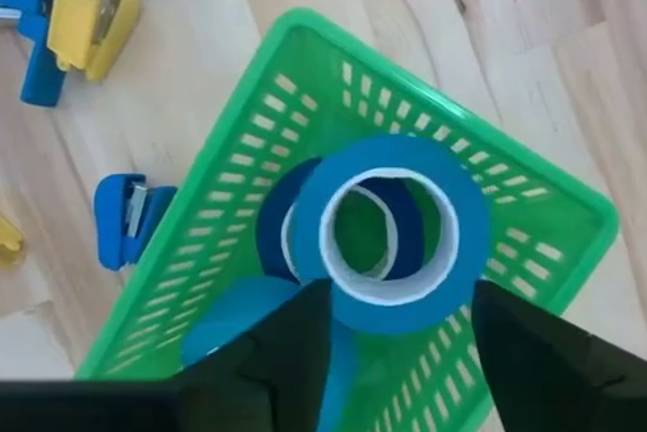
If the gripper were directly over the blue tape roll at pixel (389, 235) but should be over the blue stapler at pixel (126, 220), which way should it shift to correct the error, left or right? left
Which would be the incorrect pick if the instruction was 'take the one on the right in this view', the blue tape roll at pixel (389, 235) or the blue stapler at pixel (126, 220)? the blue stapler
